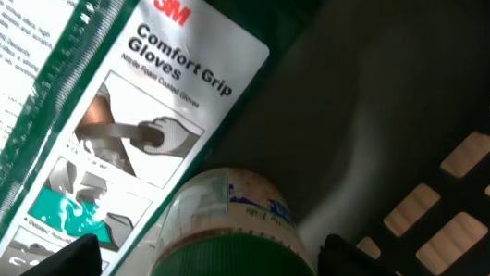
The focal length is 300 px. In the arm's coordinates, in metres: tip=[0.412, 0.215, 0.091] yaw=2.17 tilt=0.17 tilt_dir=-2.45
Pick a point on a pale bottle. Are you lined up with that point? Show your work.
Pale bottle: pixel (230, 204)
Going straight down, the gripper lands at: (209, 181)
Error right in the image ≈ 0.007 m
Error up in the image ≈ 0.011 m (measured in the arm's xy plane; from this camera angle, the point appears below the landing spot)
Image right, in the arm's axes = (cos(yaw), sin(yaw)) = (cos(2.17), sin(2.17)) = (-0.564, 0.826)
Image up, in the arm's axes = (-sin(yaw), cos(yaw)) = (-0.826, -0.564)
Move = error right * image right + error up * image up = 0.007 * (-0.564, 0.826) + 0.011 * (-0.826, -0.564) = (-0.013, 0.000) m
New position = tip + move = (0.412, 0.215) + (-0.013, 0.000) = (0.399, 0.215) m
Length of the move = sqrt((-0.013)^2 + 0.000^2) = 0.013 m
Lined up (within 0.02 m)? 0.013 < 0.02, so yes
